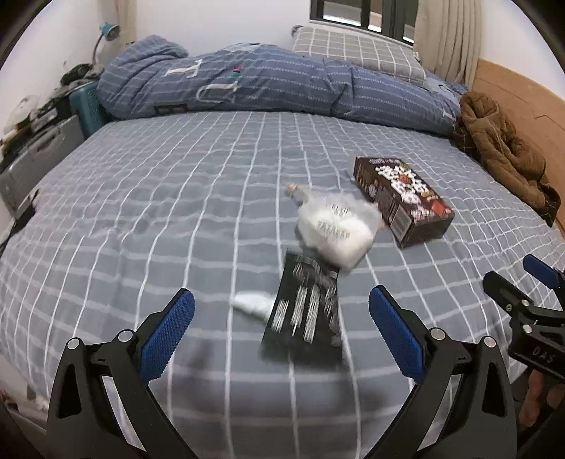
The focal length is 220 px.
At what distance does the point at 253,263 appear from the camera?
22.1cm

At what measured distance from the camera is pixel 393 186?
0.841ft

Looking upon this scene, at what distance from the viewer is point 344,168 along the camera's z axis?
1.241ft

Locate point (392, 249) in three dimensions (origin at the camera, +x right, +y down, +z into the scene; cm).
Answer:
(13.7, 2.1, 24.2)

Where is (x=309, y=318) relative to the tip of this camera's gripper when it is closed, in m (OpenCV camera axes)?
(0.022, 0.029, 0.021)

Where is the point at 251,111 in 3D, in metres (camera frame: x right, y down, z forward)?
(-0.101, -0.418, 0.668)

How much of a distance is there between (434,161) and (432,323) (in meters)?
0.534

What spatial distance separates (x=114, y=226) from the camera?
24.0 centimetres

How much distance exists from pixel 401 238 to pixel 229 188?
24.8 centimetres

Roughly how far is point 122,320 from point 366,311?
23.3 cm

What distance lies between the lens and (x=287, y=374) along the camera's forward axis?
141mm

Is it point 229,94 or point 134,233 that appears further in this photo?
point 229,94

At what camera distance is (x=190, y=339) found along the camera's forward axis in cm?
15.5

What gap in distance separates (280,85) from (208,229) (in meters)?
0.590

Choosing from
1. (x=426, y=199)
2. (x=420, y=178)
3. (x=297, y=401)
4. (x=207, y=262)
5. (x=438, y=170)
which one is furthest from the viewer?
(x=438, y=170)

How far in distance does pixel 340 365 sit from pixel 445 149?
2.917 feet

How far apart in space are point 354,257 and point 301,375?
126 mm

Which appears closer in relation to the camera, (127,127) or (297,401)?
(297,401)

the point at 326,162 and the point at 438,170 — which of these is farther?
the point at 438,170

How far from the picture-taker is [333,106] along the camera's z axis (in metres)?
0.652

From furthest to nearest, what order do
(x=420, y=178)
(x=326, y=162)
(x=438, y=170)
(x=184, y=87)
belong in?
(x=184, y=87), (x=438, y=170), (x=326, y=162), (x=420, y=178)

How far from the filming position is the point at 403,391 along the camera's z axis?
120 millimetres

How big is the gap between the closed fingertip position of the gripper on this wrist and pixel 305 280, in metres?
0.057

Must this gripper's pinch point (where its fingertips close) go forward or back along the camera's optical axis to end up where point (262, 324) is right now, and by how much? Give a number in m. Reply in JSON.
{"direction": "forward", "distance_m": 0.044}

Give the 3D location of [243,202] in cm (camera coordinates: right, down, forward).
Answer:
(-4.9, -3.9, 28.9)

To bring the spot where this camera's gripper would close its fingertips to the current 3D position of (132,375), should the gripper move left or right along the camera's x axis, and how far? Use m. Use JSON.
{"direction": "left", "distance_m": 0.045}

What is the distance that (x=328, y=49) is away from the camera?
666 millimetres
